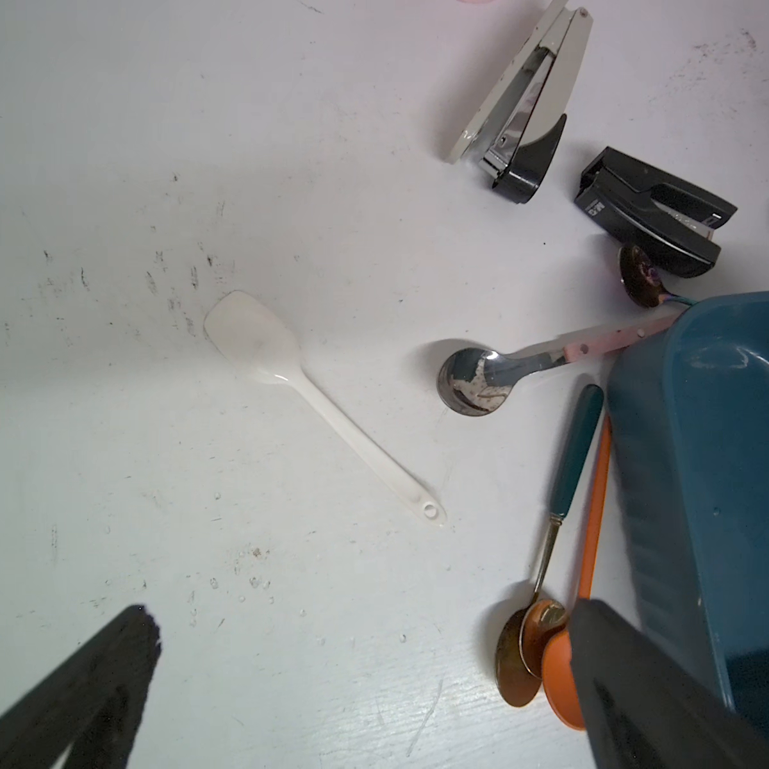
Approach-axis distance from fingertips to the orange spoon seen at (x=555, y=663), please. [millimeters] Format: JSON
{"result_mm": 91}
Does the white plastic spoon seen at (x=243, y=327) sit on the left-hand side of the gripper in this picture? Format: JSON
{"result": true}
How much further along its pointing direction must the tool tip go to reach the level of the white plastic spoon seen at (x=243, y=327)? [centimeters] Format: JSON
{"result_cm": 19}
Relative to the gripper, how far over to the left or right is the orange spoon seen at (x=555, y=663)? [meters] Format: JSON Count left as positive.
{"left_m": -0.11}
